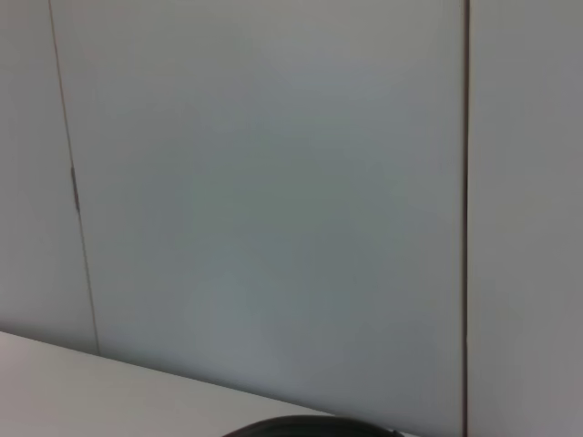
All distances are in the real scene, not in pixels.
The distance from the point at x=212, y=55 to the point at x=290, y=182 is 12.3 centimetres.
The distance from the point at x=295, y=305 to the point at x=105, y=378 is 22.0 centimetres.
The distance from the point at x=267, y=92 to the point at x=404, y=295 is 19.1 centimetres.
From the look of it, the point at x=290, y=182 is 44.5 centimetres from the camera.
The distance from the camera to the point at x=404, y=295 is 41.7 centimetres.
Of the point at x=105, y=378 and the point at x=295, y=305, the lower depth value goes to the point at x=295, y=305.
The camera sees the point at x=212, y=55 at a depth of 45.4 centimetres.
The depth of the point at x=508, y=56 is 34.5 centimetres.
